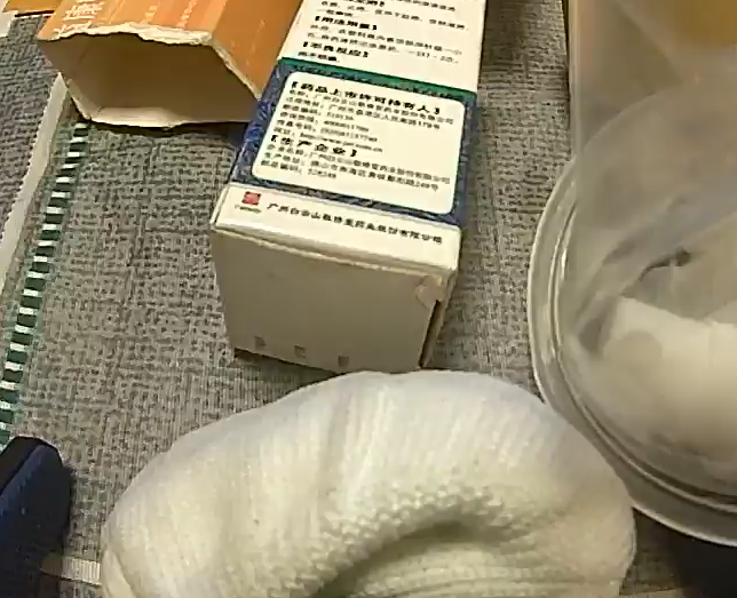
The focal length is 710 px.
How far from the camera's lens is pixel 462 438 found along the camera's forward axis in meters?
0.070

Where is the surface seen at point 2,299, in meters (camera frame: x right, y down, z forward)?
(-0.075, 0.001, 0.130)

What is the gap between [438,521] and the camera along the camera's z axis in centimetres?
6.8

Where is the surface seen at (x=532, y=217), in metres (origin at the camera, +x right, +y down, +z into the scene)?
(0.034, -0.016, 0.140)

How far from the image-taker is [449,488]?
0.221 feet

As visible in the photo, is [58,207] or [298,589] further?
[58,207]

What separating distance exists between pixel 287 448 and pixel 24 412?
72 mm

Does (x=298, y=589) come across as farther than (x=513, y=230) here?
No

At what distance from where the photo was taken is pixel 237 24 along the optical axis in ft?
0.436

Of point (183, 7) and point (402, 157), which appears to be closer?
point (402, 157)

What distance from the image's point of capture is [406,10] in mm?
121

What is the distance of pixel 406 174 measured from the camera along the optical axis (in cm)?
10.0

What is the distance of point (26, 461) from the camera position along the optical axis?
10.0 cm

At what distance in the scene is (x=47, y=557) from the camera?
4.13 inches

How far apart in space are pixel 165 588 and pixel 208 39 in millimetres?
100

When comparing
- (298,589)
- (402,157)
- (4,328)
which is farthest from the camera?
(4,328)

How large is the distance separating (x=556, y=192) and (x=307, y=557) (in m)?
0.099

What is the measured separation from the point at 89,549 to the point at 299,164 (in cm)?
7.2

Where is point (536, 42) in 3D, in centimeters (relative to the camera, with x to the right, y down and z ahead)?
(4.3, -6.5, 16.9)

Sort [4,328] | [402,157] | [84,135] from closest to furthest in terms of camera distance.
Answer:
[402,157] → [4,328] → [84,135]

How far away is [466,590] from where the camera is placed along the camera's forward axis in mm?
68
